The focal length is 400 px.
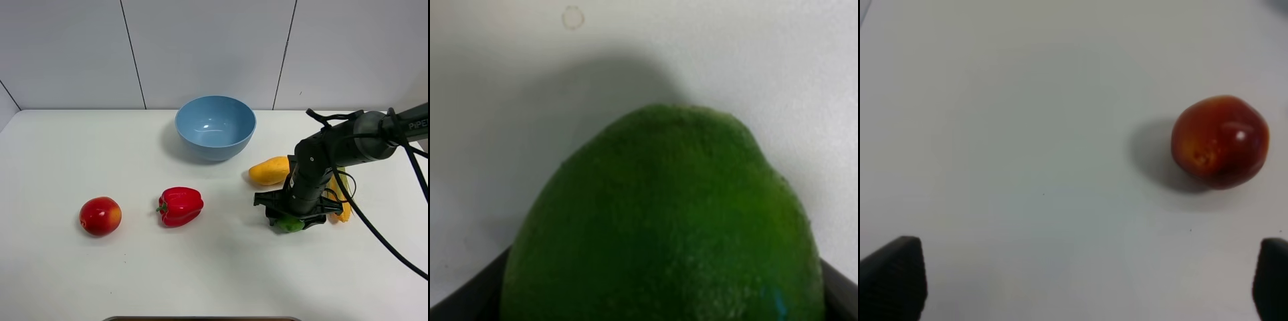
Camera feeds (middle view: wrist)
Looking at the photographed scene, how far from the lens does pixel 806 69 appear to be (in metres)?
0.107

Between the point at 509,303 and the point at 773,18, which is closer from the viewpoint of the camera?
the point at 509,303

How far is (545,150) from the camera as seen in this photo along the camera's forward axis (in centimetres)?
11.7

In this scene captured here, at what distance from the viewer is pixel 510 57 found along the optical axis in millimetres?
109

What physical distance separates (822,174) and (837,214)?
0.014m

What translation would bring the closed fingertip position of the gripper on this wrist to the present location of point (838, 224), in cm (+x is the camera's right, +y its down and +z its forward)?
(5.4, -1.2, 0.3)

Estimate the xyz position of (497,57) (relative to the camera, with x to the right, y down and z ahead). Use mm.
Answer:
(-39, -28, 109)

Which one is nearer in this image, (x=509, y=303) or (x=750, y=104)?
(x=509, y=303)

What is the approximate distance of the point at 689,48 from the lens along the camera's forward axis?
0.350 feet

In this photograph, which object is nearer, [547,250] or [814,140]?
[547,250]

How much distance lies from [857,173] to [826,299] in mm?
48

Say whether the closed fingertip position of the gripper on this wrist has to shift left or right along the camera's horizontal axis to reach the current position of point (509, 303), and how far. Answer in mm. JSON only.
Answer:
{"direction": "left", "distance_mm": 31}

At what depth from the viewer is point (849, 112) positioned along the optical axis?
0.364 ft

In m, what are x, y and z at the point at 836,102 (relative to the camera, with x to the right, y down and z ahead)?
(0.053, -0.017, 0.110)

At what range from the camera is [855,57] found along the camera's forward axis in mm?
106

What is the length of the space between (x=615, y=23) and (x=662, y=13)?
0.041 ft

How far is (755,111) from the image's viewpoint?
0.366 feet

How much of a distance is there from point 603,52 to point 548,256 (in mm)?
58

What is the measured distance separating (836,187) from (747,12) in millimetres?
56

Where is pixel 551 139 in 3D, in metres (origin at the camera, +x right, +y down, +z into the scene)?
(-0.026, -0.007, 0.116)

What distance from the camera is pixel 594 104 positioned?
11.2 centimetres

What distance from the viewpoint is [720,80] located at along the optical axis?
4.29 inches

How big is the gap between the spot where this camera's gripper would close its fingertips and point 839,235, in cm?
5.6

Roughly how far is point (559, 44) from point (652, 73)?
0.085 ft
